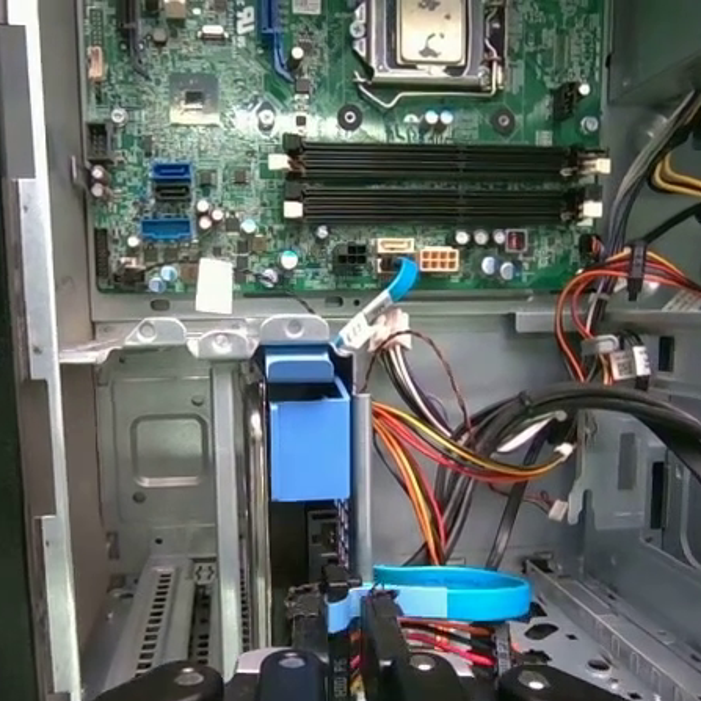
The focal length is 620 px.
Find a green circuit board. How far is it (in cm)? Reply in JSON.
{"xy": [187, 98], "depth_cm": 28.0}
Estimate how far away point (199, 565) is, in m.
0.30
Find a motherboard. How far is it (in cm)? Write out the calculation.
Position in the image: (308, 141)
Opposite edges: (87, 147), (598, 147)
Size in pixels = 598 - 87 = 511 px
Real size ≈ 24.2 cm
Distance from the camera = focal length · real size / size in pixels = 620 · 24.2 / 511 = 29.4 cm
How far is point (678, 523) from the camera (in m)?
0.27
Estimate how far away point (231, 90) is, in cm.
28.2
